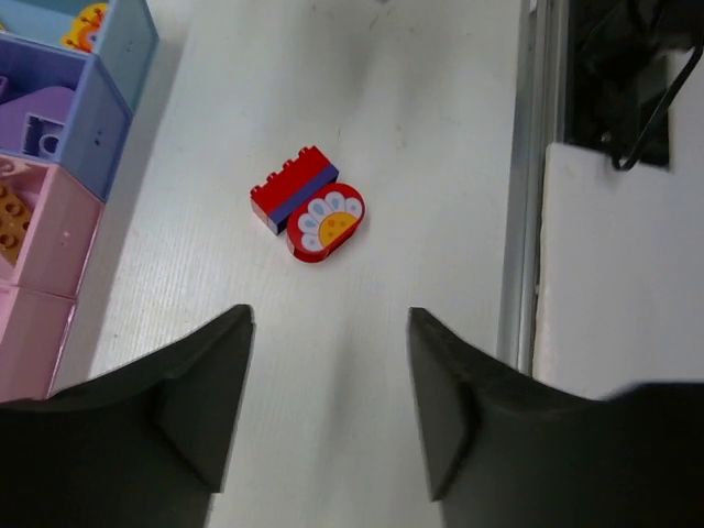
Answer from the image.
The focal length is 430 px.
### Which side would I find the light blue bin at (128, 37) on relative to my fingers, left or right?
Left

### Looking down from my wrist, is the pink bin at (67, 211) off to my left?
Yes

### How far away from the viewer does the pink bin at (67, 211) sit?
Roughly 274 mm

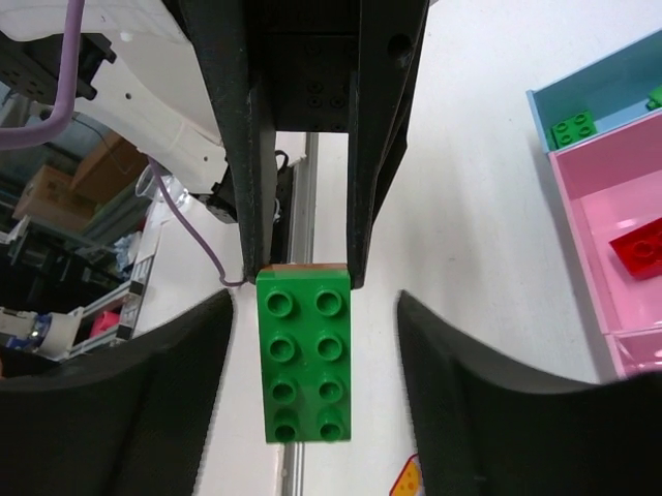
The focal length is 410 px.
### Which side would I find the light blue bin at (612, 88) on relative to my fingers, left or right?
Right

### How far away from the viewer does the light blue bin at (612, 88) sit?
Roughly 348 mm

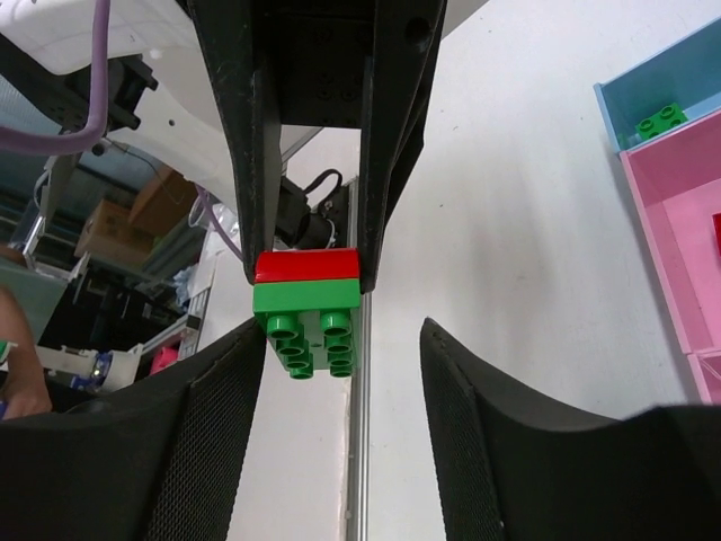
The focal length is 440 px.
### Which side would I find the light blue bin at (682, 73) on relative to my fingers, left or right?
Right

### How far away from the viewer does the light blue bin at (682, 73) sit?
Roughly 333 mm

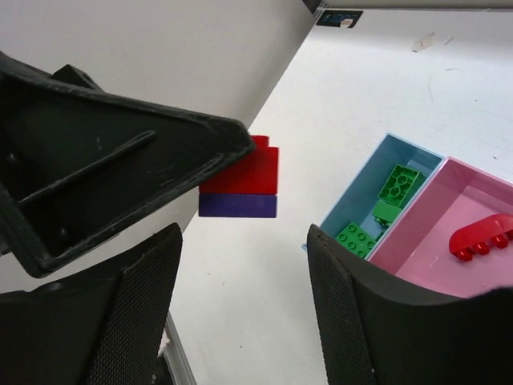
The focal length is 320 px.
### Which side would I find the purple brick at (214, 204) on relative to my fingers, left or right?
Left

### How far away from the viewer does the red lego brick at (492, 230) sit?
Roughly 284 mm

